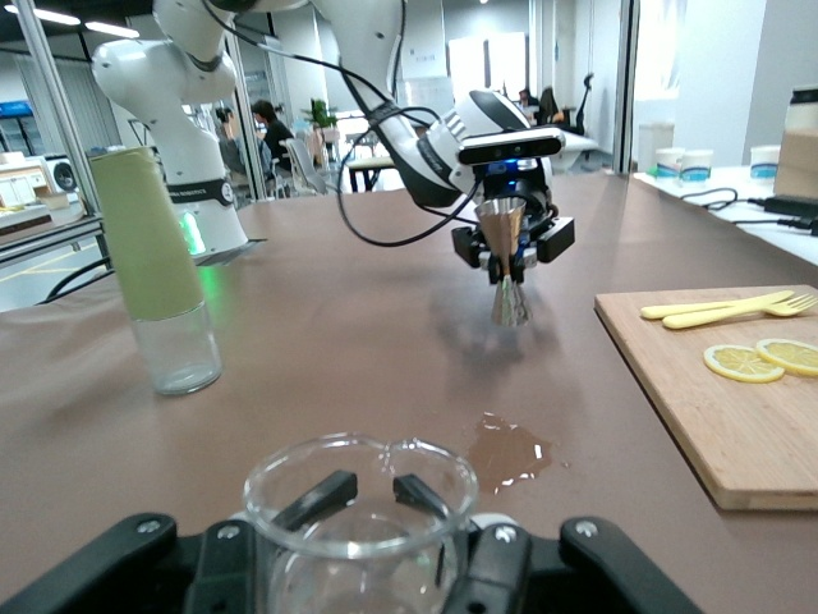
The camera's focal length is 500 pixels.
Taking x as the pixel column, increasing rightward, which object would argmin over x return: the tall olive-green sleeved bottle at x=151, y=261 or the jigger?
(1) the jigger
(2) the tall olive-green sleeved bottle
(2) the tall olive-green sleeved bottle

For a person standing opposite the camera and facing it, which side of the tall olive-green sleeved bottle at x=151, y=261 is the jigger on from their point of view, left or right?
(1) right
(2) left
(2) left

